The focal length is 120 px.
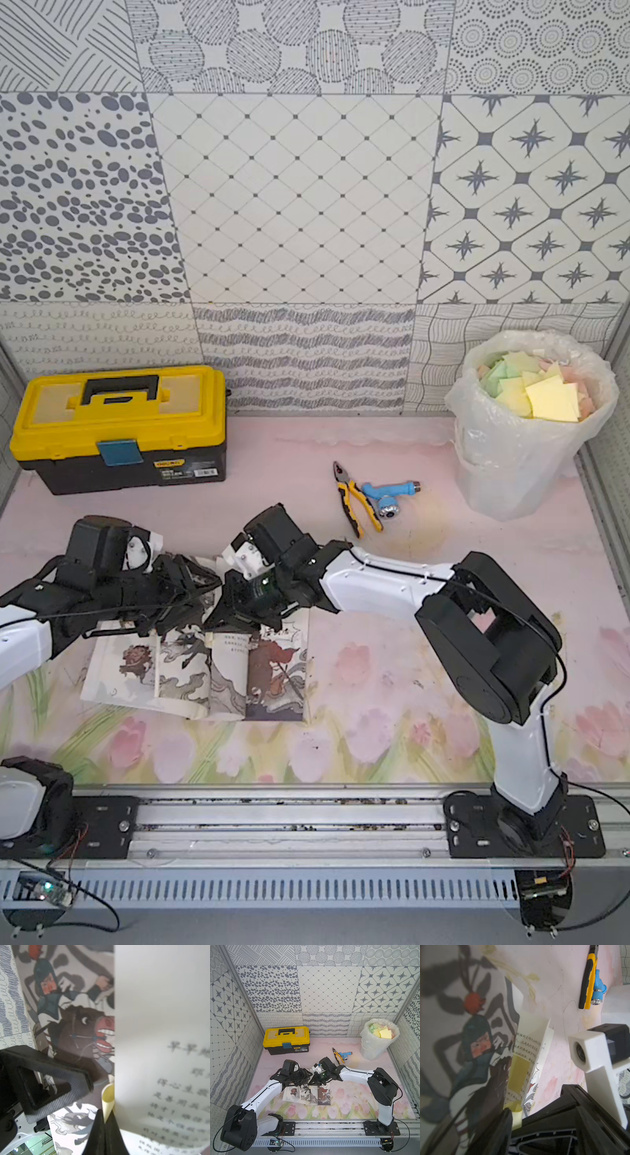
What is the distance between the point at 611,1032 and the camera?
0.270ft

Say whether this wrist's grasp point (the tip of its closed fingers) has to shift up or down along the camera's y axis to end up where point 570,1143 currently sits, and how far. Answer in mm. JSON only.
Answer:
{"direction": "down", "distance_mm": 34}

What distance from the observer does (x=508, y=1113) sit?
3.67 inches

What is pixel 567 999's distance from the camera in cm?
26.7

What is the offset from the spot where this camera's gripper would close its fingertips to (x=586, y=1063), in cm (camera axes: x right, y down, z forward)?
(3.3, -3.8, -0.7)

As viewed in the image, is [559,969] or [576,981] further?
[576,981]

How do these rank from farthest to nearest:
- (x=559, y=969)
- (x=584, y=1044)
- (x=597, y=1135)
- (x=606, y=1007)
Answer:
(x=606, y=1007), (x=559, y=969), (x=584, y=1044), (x=597, y=1135)

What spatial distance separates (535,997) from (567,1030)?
14.3 cm

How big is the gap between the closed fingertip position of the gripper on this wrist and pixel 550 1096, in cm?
25.0

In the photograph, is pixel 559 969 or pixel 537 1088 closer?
pixel 559 969

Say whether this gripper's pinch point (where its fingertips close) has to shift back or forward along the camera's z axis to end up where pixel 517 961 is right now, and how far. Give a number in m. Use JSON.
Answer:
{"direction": "forward", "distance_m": 0.074}

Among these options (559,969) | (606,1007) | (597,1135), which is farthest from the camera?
(606,1007)

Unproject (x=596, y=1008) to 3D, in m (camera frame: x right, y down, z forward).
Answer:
(0.262, -0.145, 0.393)

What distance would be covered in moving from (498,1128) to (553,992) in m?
0.230

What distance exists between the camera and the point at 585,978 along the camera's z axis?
280 millimetres

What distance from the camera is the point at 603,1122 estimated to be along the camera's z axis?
9.2cm

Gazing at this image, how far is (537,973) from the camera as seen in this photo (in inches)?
7.67

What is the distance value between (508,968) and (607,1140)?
0.639 feet

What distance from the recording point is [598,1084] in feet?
0.323

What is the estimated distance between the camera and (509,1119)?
0.312ft

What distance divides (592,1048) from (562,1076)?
0.951 ft

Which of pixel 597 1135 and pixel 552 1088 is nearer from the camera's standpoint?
pixel 597 1135

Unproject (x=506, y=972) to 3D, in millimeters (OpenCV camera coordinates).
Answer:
(-23, -99, 164)

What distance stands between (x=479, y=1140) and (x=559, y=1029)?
0.822 ft

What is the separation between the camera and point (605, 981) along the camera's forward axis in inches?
15.19

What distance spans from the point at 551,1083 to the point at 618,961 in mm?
531

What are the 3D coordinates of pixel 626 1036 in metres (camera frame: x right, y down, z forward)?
(0.083, -0.010, 0.083)
